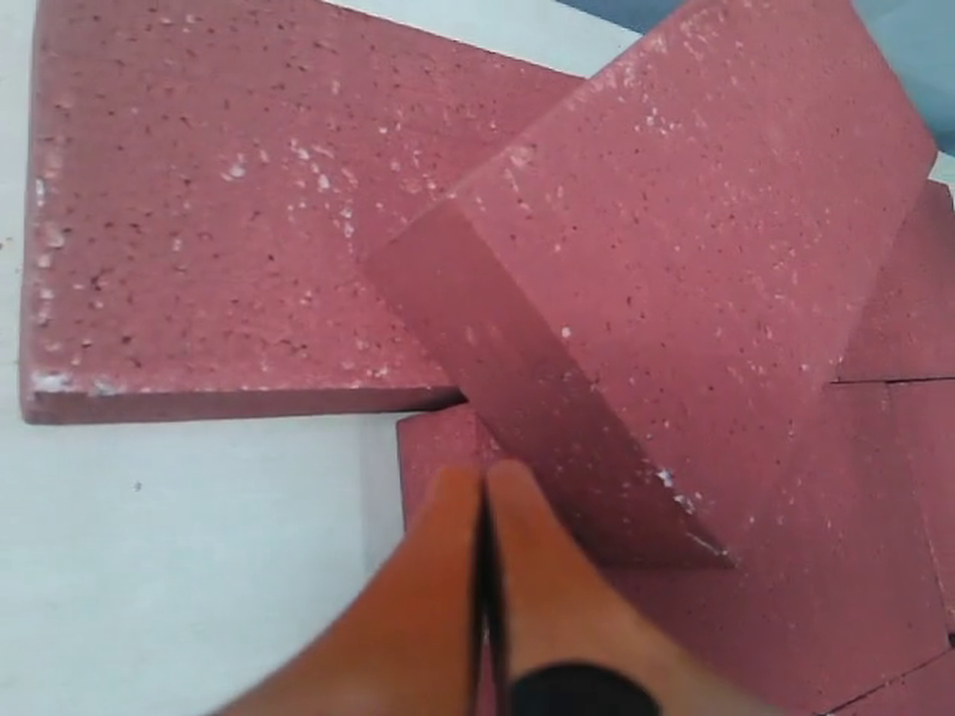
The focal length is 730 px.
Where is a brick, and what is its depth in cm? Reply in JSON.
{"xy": [648, 313], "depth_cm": 19.2}
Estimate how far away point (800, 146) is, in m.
0.26
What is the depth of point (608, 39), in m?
0.38
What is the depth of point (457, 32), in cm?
32.0
